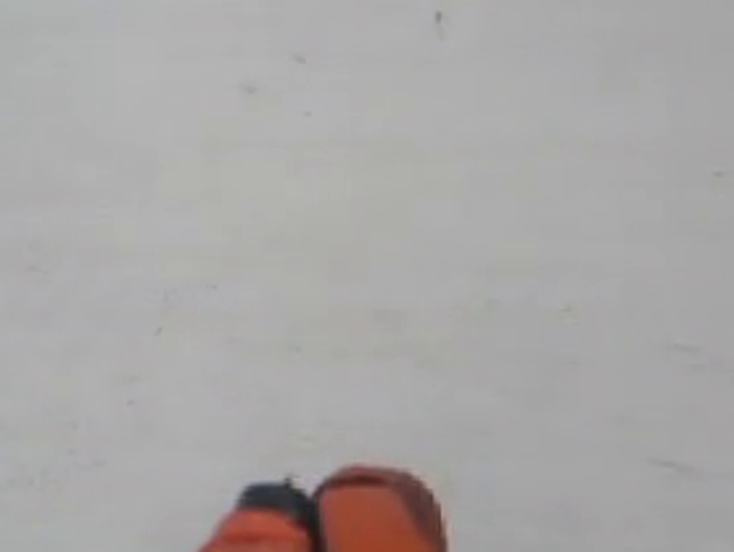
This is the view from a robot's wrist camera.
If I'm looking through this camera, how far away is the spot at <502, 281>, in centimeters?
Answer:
Close to 39 centimeters.
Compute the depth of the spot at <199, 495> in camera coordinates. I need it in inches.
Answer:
It's roughly 14 inches from the lens.
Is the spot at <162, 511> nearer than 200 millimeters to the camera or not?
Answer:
No.
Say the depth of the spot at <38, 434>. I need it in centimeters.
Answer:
That's 37 centimeters.
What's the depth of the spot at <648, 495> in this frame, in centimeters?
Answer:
Close to 33 centimeters.
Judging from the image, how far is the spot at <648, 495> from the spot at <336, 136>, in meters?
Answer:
Estimated: 0.19 meters.
